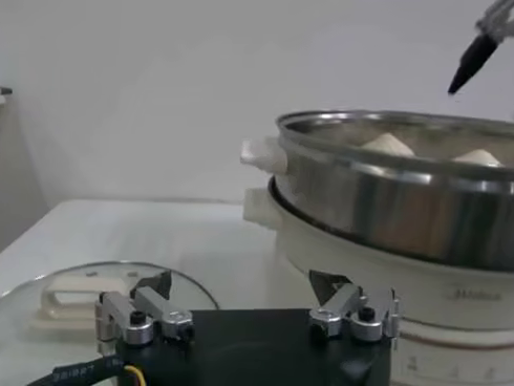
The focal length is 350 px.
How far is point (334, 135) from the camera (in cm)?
45.7
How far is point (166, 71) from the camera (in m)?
0.65
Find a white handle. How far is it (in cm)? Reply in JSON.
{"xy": [263, 154], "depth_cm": 33.5}
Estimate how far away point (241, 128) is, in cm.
68.4
